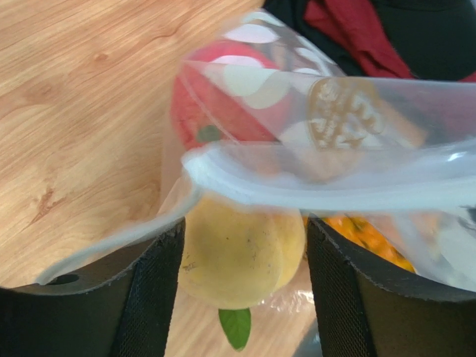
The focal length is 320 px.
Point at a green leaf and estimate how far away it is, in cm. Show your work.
Location: (234, 318)
Edges: (223, 330), (250, 329)
Size in pixels = √((250 - 223)² + (330 - 329)²) = 27 px
Real size ≈ 1.9 cm
Depth = focal length × real size / size in pixels = 320 × 1.9 / 27 = 22.5 cm
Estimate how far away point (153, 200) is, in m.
0.23
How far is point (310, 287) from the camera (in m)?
0.26
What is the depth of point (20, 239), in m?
0.19
